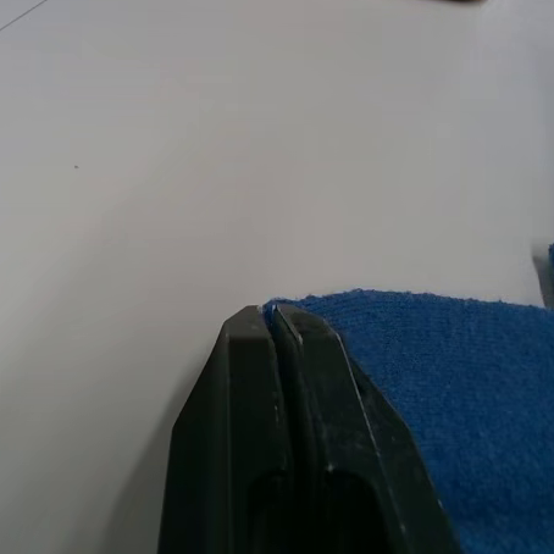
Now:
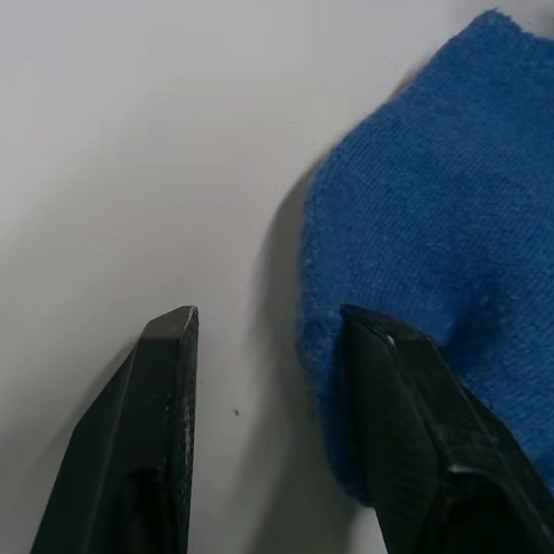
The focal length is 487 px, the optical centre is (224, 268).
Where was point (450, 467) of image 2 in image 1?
on the gripper
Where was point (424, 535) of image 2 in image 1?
on the gripper
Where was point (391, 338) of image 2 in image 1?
on the gripper
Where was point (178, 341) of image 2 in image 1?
on the gripper
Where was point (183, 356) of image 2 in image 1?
on the gripper
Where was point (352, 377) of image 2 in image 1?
on the gripper
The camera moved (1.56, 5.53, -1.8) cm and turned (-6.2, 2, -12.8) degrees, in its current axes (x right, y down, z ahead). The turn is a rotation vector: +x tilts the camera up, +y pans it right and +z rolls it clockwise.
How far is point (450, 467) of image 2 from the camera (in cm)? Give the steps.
Same point in image 1: it moves with the camera, so can't triangulate
Depth by eye ≈ 5.8 cm
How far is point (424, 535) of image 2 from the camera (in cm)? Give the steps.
Same point in image 1: it moves with the camera, so can't triangulate
Depth by eye ≈ 6.2 cm
